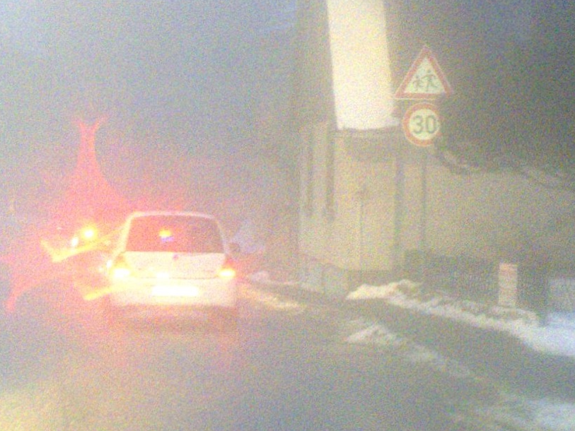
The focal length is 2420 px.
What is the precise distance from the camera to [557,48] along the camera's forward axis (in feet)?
98.7

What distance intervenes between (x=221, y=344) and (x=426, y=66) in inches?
254

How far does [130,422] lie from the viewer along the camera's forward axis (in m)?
16.4

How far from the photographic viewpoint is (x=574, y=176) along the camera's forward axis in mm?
31705

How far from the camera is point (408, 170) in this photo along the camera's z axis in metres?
36.5

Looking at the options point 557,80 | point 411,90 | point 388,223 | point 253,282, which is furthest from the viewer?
point 388,223

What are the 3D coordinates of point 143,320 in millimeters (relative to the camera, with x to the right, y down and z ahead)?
(-1682, 1227, 28425)

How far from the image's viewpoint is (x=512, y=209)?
36588mm

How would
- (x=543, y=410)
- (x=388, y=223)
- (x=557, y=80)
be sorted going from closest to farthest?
1. (x=543, y=410)
2. (x=557, y=80)
3. (x=388, y=223)

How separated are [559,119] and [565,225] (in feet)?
22.8

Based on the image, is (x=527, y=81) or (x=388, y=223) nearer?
(x=527, y=81)

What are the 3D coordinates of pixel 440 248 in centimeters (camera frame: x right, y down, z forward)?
(228, 49, 3661)

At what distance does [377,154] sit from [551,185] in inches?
104

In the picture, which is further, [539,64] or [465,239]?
[465,239]

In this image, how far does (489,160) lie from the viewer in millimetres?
31964

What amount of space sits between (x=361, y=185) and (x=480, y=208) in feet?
5.94

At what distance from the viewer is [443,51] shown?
3300cm

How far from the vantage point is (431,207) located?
1301 inches

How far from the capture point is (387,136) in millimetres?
33032

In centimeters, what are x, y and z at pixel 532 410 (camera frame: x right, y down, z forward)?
(182, 144, 1819)

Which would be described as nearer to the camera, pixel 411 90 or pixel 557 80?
pixel 557 80

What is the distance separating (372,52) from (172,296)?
9.87 meters

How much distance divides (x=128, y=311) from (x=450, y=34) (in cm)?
708
